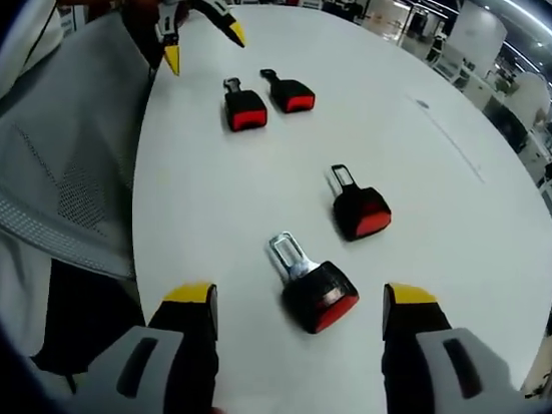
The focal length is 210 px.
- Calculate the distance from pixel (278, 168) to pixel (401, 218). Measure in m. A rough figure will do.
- The direct distance between pixel (278, 168) and pixel (401, 218) works out to 0.17 m.
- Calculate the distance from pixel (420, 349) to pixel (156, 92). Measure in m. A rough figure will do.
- The direct distance between pixel (420, 349) and pixel (156, 92) works out to 0.47 m.
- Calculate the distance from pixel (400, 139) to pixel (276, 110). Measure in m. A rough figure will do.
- The direct distance between pixel (400, 139) and pixel (276, 110) works out to 0.23 m.
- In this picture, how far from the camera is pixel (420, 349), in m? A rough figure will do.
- The camera sees pixel (420, 349) at a depth of 0.05 m.
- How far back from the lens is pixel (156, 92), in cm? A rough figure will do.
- In this image, the depth of pixel (156, 92) is roughly 31 cm.
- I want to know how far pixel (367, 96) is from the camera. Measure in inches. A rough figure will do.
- In camera coordinates, pixel (367, 96) has a depth of 15 in.
